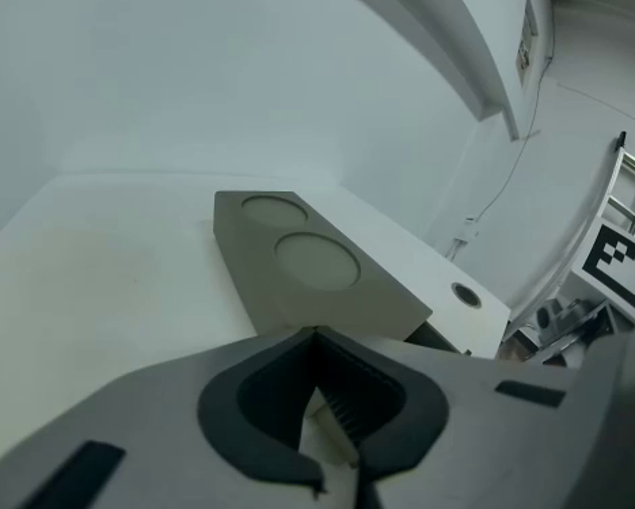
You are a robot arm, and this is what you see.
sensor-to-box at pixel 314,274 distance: 175 millimetres
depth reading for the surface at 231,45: 280 millimetres
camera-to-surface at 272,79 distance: 371 millimetres
